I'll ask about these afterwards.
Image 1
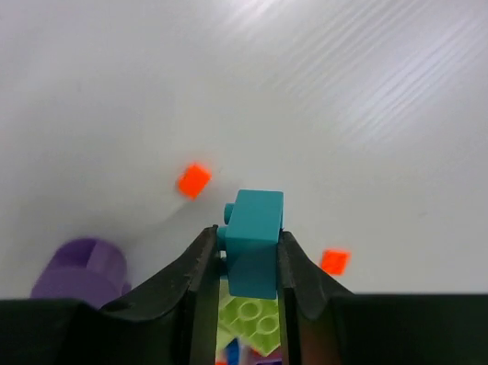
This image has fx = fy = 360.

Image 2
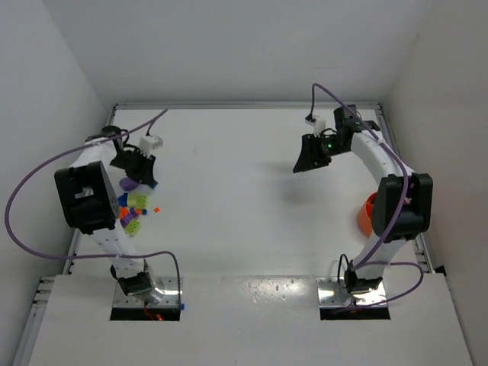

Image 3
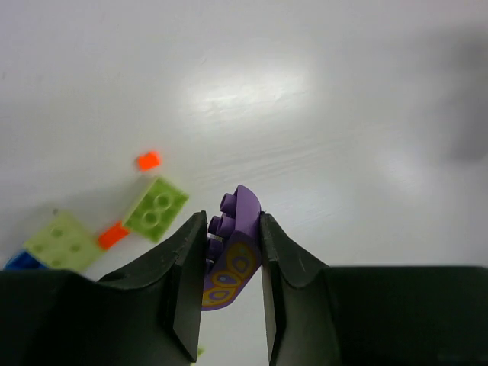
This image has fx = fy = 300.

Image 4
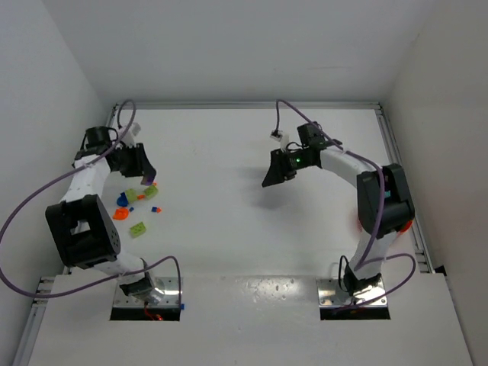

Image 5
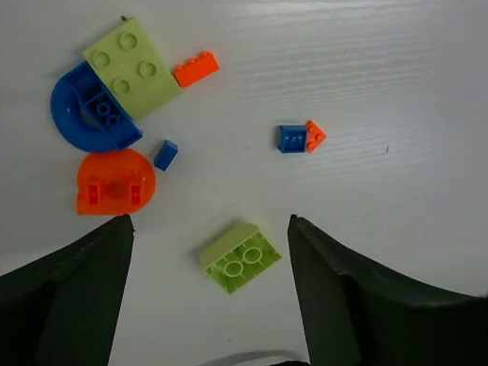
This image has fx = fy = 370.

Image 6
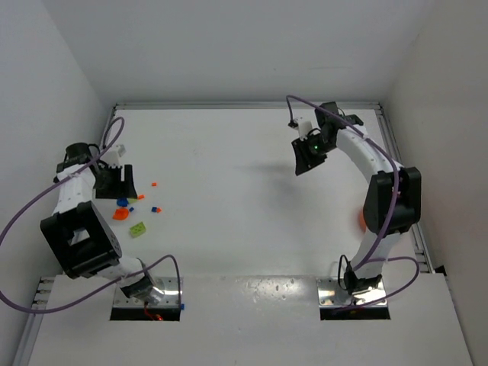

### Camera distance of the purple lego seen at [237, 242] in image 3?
125mm.

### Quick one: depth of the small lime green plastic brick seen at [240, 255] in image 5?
249mm.

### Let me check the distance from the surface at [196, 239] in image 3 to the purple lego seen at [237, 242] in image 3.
23mm.

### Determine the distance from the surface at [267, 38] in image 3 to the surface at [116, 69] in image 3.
130mm.

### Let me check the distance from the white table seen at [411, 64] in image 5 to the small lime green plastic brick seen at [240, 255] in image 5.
165mm.

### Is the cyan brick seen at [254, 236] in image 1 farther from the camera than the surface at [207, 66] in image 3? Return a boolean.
False

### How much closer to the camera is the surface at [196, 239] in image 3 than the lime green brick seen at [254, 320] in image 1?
94mm.

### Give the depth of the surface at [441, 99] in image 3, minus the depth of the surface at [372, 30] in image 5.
137mm.

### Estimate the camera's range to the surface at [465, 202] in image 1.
226mm.

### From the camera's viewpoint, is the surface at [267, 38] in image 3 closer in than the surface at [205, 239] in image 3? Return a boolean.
False

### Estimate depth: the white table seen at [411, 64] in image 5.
237mm.

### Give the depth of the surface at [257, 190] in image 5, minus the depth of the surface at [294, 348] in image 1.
188mm.

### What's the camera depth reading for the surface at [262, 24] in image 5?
206mm.

